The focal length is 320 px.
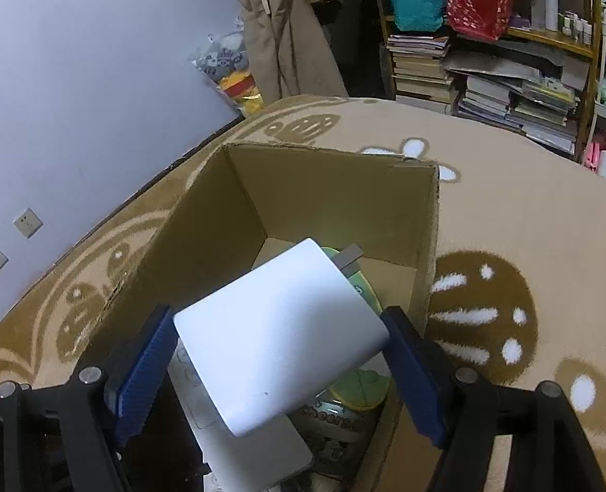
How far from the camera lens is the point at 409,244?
0.226 metres

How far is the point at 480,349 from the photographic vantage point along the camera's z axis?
19.5 cm

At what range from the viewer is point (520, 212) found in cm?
25.5

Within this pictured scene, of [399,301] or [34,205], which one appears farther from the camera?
[34,205]

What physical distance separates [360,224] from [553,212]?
208 mm

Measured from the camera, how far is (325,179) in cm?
20.6

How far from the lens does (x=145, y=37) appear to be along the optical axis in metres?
0.833

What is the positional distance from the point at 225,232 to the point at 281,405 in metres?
0.155

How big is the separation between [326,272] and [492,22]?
85.8cm

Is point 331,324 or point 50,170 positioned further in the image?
point 50,170

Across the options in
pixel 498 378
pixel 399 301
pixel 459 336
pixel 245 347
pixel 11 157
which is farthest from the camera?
pixel 11 157

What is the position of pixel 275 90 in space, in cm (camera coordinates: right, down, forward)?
(-8.8, -53.5, 101.8)

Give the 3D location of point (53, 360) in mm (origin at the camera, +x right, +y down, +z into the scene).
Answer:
(-276, 137, 266)

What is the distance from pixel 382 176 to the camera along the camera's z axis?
184 mm

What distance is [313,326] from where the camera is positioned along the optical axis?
0.105 m

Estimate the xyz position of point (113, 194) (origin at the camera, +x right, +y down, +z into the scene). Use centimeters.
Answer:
(-69.8, -18.5, 103.0)

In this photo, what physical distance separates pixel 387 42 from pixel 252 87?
0.491 metres

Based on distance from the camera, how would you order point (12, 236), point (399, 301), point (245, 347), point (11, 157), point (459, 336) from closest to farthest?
point (245, 347), point (459, 336), point (399, 301), point (11, 157), point (12, 236)

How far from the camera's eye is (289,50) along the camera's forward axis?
92.5 cm

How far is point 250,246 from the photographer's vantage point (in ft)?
0.863

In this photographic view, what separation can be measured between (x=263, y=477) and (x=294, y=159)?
0.601 feet

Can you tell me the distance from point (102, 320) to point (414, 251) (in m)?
0.208

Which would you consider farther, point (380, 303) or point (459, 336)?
point (380, 303)
